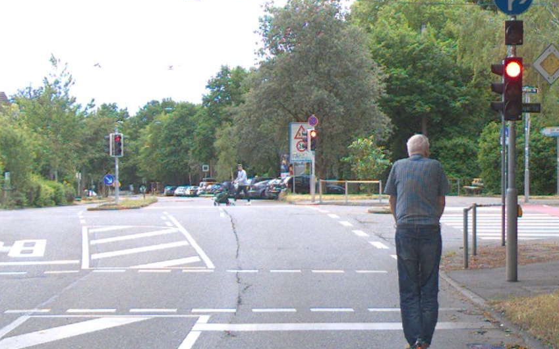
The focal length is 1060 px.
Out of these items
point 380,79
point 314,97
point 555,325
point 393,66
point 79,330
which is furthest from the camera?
point 393,66

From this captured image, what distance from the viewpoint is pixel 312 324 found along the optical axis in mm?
11362

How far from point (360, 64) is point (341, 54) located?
48.4 inches

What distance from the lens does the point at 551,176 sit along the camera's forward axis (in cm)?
4690

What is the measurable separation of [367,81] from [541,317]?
4513 centimetres

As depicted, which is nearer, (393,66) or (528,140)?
(528,140)

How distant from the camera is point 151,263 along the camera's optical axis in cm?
1863

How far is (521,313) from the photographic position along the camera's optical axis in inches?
434

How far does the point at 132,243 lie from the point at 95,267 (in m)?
4.88

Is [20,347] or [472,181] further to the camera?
[472,181]

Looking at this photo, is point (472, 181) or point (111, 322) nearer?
point (111, 322)

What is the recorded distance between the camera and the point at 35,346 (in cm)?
998

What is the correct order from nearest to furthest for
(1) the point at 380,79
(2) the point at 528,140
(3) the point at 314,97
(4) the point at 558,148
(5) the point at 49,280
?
(5) the point at 49,280 < (2) the point at 528,140 < (4) the point at 558,148 < (3) the point at 314,97 < (1) the point at 380,79

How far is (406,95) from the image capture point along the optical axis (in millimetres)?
64913

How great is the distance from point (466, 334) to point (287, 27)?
4637 cm

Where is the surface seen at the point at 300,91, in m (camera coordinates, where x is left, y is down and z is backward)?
(-1.09, -4.08, -55.07)

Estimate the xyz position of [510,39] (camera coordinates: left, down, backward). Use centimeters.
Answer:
(-1011, -563, -4598)

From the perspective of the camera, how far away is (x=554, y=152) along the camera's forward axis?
1820 inches

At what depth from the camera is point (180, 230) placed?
87.7 feet

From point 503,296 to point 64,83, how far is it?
186 ft

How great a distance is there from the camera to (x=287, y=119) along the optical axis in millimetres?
59775

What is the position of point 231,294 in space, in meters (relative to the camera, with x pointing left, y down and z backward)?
(0.64, 1.52, -14.27)

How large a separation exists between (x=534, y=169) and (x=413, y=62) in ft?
65.1
